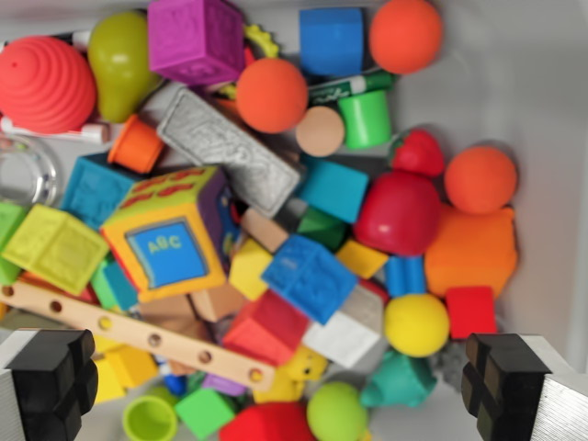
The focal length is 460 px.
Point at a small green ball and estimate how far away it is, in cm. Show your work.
Pixel: (337, 411)
Edges: (307, 411), (367, 411)
Span in the image = 367 - 307 = 60 px
Actual span ≈ 6.1 cm
Distance from the camera = focal length · actual span / span in the image = 460 · 6.1 / 60 = 46.8 cm
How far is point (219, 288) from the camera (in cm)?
46.8
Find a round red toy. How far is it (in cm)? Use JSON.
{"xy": [400, 213], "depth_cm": 39.7}
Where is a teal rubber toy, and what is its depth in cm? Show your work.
Pixel: (400, 381)
Edges: (370, 379), (435, 377)
Span in the image = √((435 - 370)² + (379 - 377)²) = 65 px
Actual span ≈ 6.7 cm
Distance from the camera = focal length · actual span / span in the image = 460 · 6.7 / 65 = 47.4 cm
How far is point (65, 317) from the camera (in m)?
0.45
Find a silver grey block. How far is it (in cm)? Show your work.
Pixel: (230, 152)
Edges: (165, 109), (289, 196)
Span in the image = √((289 - 165)² + (196 - 109)²) = 151 px
Actual span ≈ 13.0 cm
Distance from the camera = focal length · actual span / span in the image = 460 · 13.0 / 151 = 39.6 cm
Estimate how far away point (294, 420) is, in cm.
47.7
